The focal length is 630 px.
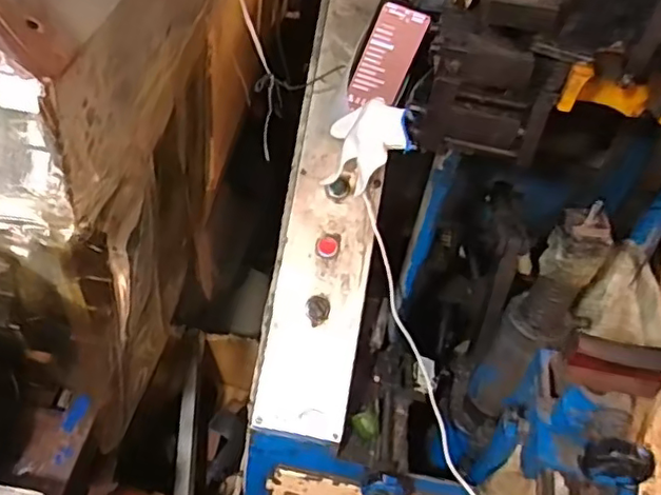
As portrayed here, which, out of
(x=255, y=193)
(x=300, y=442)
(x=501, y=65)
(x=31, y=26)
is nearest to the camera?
(x=31, y=26)

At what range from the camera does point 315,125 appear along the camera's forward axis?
0.94m

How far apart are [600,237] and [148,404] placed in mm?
982

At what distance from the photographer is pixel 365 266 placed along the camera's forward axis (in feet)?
3.00

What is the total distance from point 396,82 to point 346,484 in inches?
22.84

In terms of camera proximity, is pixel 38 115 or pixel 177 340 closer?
pixel 38 115

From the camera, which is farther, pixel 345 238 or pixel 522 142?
pixel 345 238

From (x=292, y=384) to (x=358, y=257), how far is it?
205 mm

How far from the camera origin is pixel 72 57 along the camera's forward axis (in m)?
0.49

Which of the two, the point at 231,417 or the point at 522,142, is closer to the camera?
the point at 522,142

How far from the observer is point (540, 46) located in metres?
0.66

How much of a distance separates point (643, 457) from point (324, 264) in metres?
0.48

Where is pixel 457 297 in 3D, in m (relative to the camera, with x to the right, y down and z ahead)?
(0.224, 0.090, 1.161)

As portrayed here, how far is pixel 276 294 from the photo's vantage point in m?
0.91

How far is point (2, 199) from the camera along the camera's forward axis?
21.19 inches

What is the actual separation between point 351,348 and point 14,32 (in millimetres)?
607

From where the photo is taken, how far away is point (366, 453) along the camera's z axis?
0.92 metres

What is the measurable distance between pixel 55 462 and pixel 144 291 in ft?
0.76

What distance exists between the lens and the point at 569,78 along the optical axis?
25.96 inches

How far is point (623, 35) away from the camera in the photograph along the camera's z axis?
0.68 metres

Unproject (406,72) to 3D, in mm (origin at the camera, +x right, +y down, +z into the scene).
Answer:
(100, -234, 855)

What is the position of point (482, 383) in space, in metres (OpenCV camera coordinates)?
(0.207, 0.188, 0.896)

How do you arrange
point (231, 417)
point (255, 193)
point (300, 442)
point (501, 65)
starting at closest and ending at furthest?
point (501, 65)
point (300, 442)
point (231, 417)
point (255, 193)
